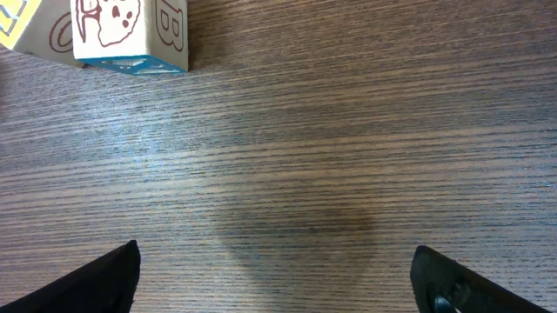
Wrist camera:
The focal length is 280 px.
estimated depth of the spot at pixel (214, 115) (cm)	12.2
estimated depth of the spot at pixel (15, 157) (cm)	14.1
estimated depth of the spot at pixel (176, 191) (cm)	12.8
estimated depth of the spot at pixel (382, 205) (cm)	11.4
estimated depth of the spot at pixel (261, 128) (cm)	11.9
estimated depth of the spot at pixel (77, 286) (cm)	6.6
